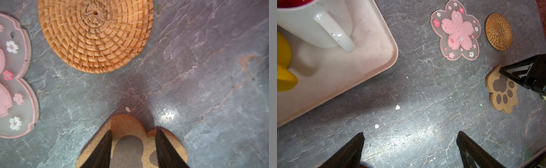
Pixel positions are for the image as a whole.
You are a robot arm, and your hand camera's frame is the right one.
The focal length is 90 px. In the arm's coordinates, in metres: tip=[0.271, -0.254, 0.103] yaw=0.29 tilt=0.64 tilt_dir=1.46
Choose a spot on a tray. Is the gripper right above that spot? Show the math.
Tray: at (350, 69)
Going straight down, the gripper lands at: (396, 117)
Gap right in the image ≈ -0.083 m
Gap up in the image ≈ 0.082 m
Image right, in the arm's axes = (cos(yaw), sin(yaw)) = (cos(0.29), sin(0.29)) = (0.958, 0.286)
Image up, in the arm's axes = (-sin(yaw), cos(yaw)) = (-0.286, 0.958)
Move = gap right * image right + gap up * image up = -0.083 * (0.958, 0.286) + 0.082 * (-0.286, 0.958) = (-0.103, 0.055) m
Target = tip + move = (0.271, -0.254) + (-0.103, 0.055) = (0.168, -0.199) m
Distance to move = sqrt((-0.103)^2 + 0.055^2) = 0.117 m
Lined up (within 0.02 m)? 0.117 >= 0.02, so no
